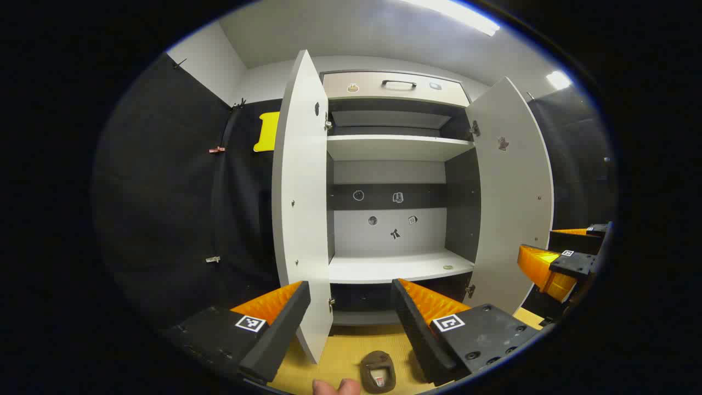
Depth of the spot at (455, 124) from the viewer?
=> 54.7 cm.
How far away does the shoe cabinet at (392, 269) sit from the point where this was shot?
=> 50.7 cm.
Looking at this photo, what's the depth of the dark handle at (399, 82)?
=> 48.7 cm.
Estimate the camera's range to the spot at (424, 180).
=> 71.9 cm.
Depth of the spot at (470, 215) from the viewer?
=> 49.8 cm.
